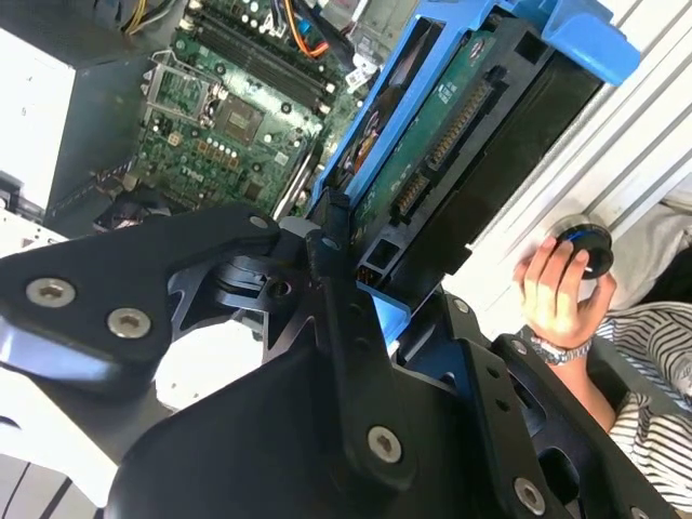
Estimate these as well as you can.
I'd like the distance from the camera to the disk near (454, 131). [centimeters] 10.7 centimeters
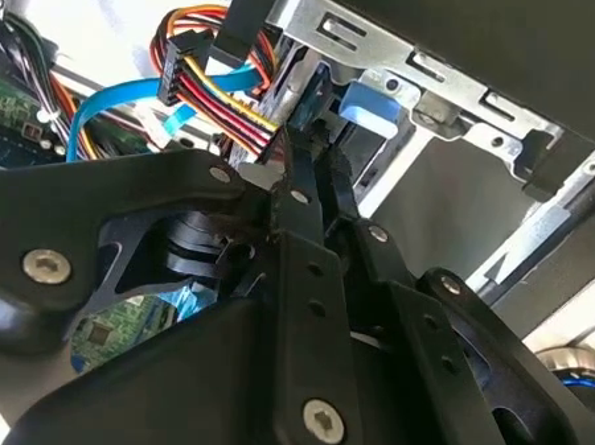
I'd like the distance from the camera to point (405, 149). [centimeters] 16.1 centimeters
